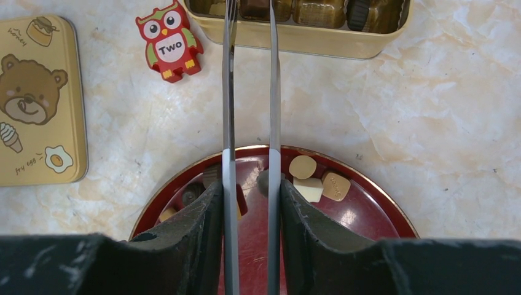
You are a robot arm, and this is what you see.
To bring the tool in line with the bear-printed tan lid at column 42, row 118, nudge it left.
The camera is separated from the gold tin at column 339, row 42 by 22.4 cm.
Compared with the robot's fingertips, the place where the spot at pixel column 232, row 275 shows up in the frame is lower.
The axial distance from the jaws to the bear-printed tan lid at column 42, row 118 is 13.1 cm.
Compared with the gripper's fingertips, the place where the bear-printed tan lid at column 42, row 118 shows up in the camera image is higher.
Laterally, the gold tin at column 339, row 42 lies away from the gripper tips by 7.1 cm right.
